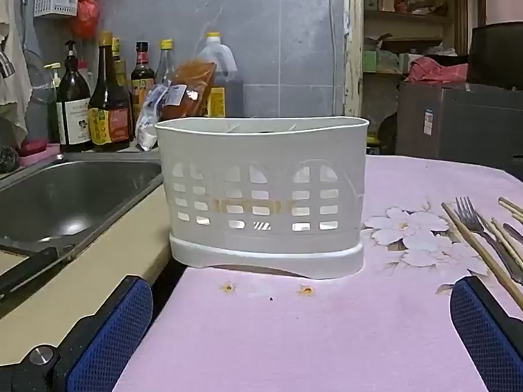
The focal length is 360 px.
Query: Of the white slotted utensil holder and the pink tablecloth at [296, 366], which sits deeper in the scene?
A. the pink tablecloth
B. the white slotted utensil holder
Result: B
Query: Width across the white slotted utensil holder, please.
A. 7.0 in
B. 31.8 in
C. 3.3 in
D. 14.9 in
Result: A
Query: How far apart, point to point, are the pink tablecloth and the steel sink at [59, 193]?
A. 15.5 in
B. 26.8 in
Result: B
